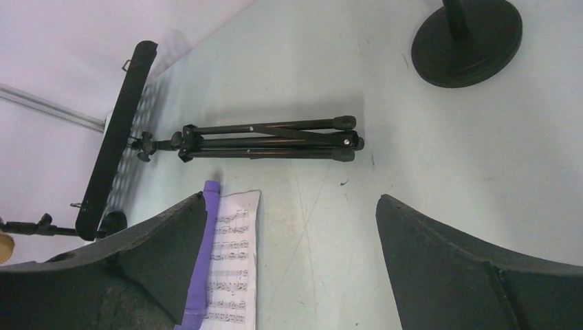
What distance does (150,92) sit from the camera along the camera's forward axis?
2.589 feet

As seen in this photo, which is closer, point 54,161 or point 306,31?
point 306,31

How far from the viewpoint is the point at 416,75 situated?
37.0cm

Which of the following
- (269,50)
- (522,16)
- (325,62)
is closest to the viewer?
(522,16)

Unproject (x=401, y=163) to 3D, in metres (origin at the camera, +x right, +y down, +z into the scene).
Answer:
(0.127, -0.001, 0.350)

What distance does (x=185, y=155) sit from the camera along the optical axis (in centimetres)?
51.3

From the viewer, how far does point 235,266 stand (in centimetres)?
44.8

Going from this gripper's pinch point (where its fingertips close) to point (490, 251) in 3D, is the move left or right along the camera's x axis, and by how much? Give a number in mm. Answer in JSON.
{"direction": "right", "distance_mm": 55}

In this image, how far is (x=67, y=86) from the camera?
79.2 centimetres

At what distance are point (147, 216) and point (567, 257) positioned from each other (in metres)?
0.663

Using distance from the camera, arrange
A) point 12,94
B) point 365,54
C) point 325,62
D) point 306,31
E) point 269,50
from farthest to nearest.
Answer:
1. point 12,94
2. point 269,50
3. point 306,31
4. point 325,62
5. point 365,54

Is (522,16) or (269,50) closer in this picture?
(522,16)

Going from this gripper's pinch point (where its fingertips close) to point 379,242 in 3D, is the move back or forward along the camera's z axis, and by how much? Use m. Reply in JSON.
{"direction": "forward", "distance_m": 0.189}

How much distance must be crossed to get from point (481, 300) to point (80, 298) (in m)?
0.087

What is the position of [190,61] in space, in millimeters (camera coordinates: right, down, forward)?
(-249, -250, 712)

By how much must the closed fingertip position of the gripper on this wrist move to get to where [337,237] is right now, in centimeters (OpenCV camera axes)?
(5.5, 7.4, 22.0)

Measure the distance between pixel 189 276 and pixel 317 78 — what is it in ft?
1.287

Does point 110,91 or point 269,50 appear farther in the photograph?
point 110,91

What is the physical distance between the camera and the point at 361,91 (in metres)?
0.410

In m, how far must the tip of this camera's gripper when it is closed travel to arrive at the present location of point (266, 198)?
0.309

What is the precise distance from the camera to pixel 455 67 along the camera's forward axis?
0.331 metres

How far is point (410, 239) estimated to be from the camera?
106 millimetres

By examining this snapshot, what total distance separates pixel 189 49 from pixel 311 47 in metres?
0.384

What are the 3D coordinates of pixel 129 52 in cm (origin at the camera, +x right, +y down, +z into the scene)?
(-40.0, -27.3, 71.3)

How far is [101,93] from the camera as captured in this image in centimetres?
83.6

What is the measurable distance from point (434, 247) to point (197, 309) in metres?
0.435

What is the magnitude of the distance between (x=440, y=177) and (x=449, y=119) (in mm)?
68
